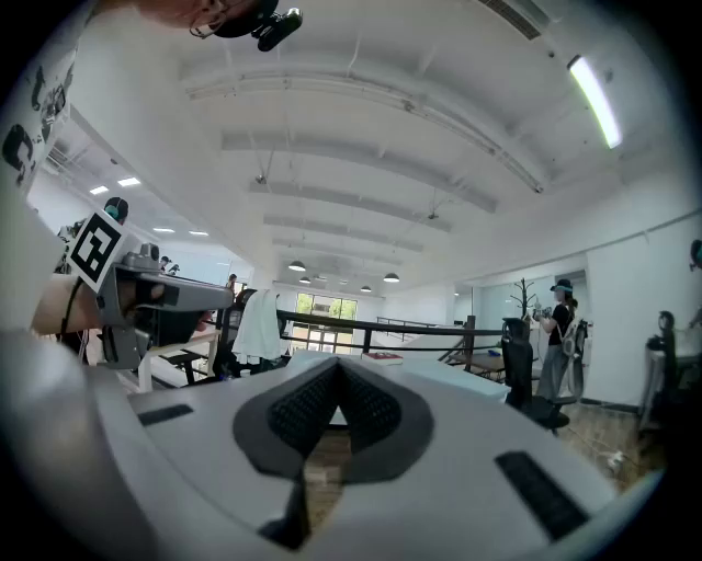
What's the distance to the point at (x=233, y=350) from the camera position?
96 centimeters
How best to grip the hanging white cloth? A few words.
pinch a fold, lift gently
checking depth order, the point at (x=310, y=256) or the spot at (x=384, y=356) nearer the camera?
the spot at (x=384, y=356)
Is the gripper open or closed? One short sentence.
The gripper looks closed, with its fingertips meeting.
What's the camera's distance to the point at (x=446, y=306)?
437 centimeters
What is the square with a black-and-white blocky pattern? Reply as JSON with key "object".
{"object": "fiducial marker"}
